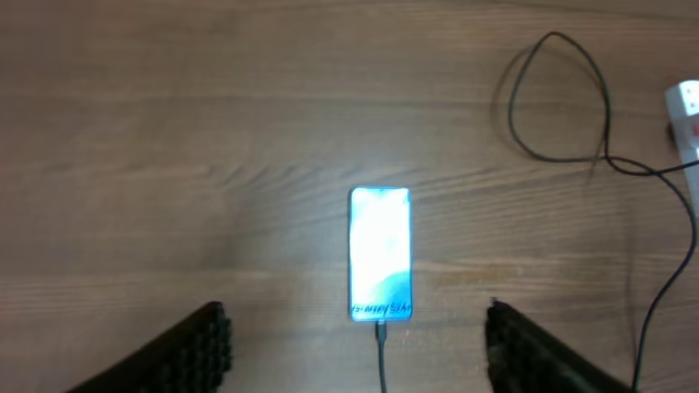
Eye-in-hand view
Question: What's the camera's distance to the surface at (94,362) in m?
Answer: 0.366 m

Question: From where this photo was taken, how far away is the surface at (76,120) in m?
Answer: 0.400 m

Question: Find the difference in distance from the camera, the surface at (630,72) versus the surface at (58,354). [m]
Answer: 0.185 m

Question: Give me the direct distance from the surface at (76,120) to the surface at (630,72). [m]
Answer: 0.770 m

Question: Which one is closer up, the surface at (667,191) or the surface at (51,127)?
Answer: the surface at (51,127)

